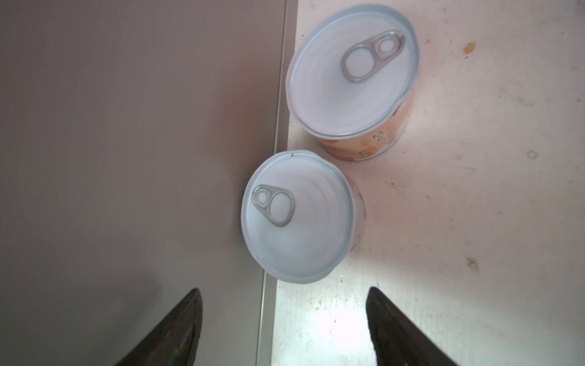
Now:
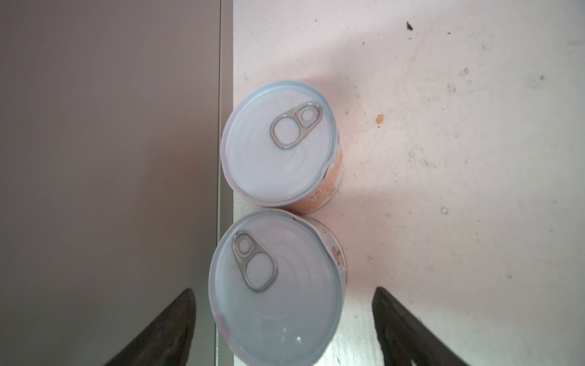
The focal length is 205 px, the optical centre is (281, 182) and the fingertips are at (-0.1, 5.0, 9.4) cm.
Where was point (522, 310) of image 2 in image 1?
out of view
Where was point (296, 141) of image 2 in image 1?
[368, 74]
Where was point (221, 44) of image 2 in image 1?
out of view
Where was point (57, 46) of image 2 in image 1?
out of view
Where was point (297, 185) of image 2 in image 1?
[361, 121]
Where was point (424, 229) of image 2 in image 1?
[501, 173]
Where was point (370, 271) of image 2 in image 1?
[426, 210]
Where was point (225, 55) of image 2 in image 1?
out of view
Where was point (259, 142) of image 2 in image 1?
[327, 73]
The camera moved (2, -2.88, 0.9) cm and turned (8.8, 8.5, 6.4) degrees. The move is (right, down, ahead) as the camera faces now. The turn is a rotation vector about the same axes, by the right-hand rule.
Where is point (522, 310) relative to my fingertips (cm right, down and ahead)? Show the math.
In image 1: out of view, so can't triangulate
Depth ≈ 11.6 cm
Right of the camera ≈ 13.7 cm
Down from the camera ≈ 6.8 cm
From the fingertips = (right, down, depth) − fingertips = (13.7, 6.8, 11.6) − (-0.1, 5.0, 9.4) = (13.8, 1.8, 2.2) cm
Between the fingers? no
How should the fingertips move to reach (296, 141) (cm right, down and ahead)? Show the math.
In image 1: (368, 74)
Lens distortion: small, but non-square pixels can throw off triangulation
Depth ≈ 12.0 cm
Right of the camera = (x − centre x) × depth / focal length = (296 − 281) × 12.0 / 205 = 0.9 cm
Down from the camera = (y − centre y) × depth / focal length = (141 − 182) × 12.0 / 205 = -2.4 cm
From the fingertips = (right, down, depth) − fingertips = (0.9, -2.4, 12.0) − (-0.1, 5.0, 9.4) = (1.0, -7.4, 2.6) cm
Between the fingers? no
